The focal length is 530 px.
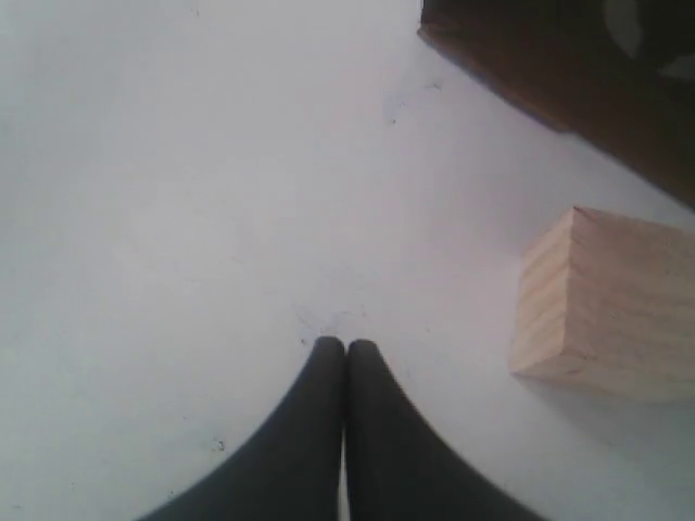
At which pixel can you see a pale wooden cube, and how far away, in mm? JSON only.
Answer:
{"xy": [608, 305], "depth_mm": 202}

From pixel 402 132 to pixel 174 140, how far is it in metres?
0.123

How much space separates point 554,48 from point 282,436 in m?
0.297

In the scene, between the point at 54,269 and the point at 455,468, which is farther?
the point at 54,269

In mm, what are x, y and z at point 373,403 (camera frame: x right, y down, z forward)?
(4, 27, 88)

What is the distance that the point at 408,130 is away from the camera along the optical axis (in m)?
0.293

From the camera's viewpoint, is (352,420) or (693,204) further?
(693,204)

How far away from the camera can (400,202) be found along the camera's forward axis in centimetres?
27.9

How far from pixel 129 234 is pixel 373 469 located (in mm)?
231

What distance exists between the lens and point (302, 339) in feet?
0.838

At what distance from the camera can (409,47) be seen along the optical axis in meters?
0.310

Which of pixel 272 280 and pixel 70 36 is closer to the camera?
pixel 272 280

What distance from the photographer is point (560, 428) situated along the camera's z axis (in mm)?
245

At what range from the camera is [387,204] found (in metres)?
0.279

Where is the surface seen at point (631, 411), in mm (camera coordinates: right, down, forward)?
(131, 80, 248)

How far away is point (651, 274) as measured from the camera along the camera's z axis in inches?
8.12

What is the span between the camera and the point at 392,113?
0.971 feet
